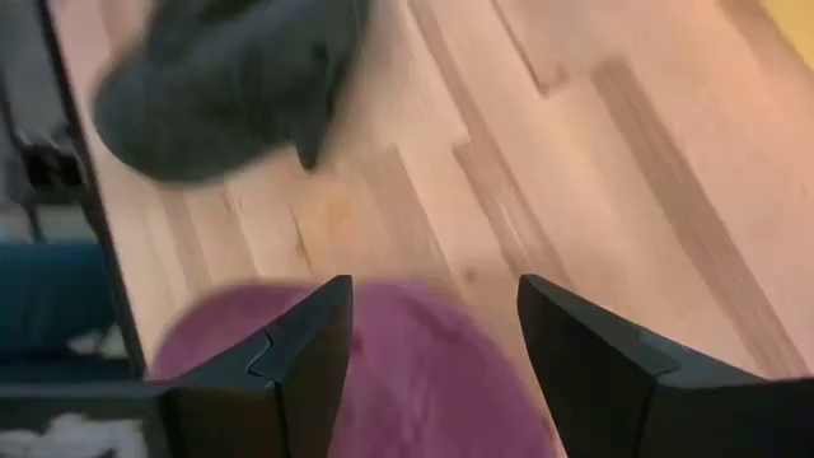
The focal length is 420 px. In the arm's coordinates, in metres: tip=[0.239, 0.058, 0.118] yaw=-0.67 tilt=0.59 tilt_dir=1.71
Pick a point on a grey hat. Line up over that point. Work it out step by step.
Grey hat: at (219, 90)
Going straight down, the gripper lands at: (532, 272)
Gap right in the image ≈ -0.174 m
Gap up in the image ≈ 0.108 m
Image right, in the arm's axes = (cos(yaw), sin(yaw)) = (cos(-0.67), sin(-0.67)) = (0.784, -0.621)
Image up, in the arm's axes = (-sin(yaw), cos(yaw)) = (0.621, 0.784)
Move = gap right × image right + gap up × image up = -0.174 × (0.784, -0.621) + 0.108 × (0.621, 0.784) = (-0.069, 0.193) m
Goal = tip + move = (0.239, 0.058) + (-0.069, 0.193) = (0.170, 0.251) m
Distance to move = √((-0.069)² + 0.193²) = 0.205 m
Lined up before the move (within 0.02 m)? 0.205 ≥ 0.02, so no
